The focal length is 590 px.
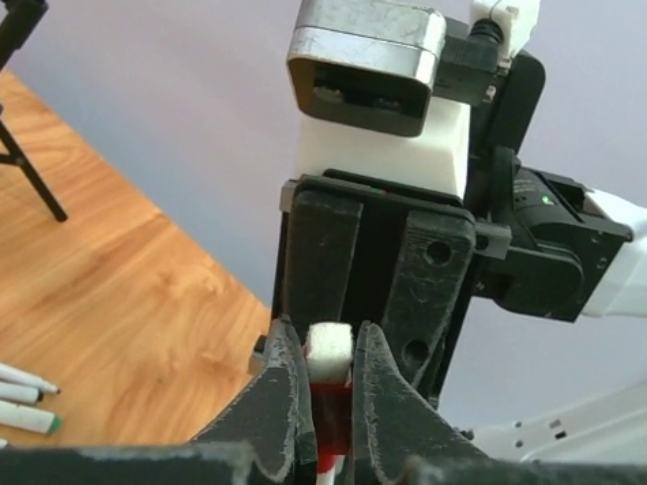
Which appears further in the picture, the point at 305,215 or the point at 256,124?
the point at 256,124

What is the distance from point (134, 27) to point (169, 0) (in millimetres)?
52

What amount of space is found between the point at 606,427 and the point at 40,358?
399 millimetres

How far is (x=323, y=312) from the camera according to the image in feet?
0.625

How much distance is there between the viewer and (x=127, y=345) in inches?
18.93

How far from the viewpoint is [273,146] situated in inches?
27.18

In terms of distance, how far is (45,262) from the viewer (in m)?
0.479

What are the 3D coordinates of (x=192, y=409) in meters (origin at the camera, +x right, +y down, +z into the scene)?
(-0.107, 0.137, 0.482)

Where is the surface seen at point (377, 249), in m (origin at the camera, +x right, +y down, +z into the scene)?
(0.018, 0.003, 0.193)

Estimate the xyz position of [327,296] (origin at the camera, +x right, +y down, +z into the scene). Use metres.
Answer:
(0.001, 0.017, 0.189)

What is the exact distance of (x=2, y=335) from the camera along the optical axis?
0.399m

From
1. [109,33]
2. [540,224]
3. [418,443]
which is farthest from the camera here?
[109,33]

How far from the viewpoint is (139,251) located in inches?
23.09

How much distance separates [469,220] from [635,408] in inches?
11.85

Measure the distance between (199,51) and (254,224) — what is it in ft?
0.673

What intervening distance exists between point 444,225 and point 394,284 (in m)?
0.024

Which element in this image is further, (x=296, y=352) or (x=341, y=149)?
(x=341, y=149)

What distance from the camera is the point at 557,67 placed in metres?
0.615

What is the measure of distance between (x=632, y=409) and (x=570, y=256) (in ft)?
0.625

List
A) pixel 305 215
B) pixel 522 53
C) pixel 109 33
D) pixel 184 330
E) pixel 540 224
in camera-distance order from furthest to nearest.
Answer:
pixel 109 33 > pixel 184 330 > pixel 540 224 > pixel 522 53 > pixel 305 215

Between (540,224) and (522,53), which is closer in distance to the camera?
(522,53)

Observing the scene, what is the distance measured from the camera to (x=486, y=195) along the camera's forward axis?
0.911 feet

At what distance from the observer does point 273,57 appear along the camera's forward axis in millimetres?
662
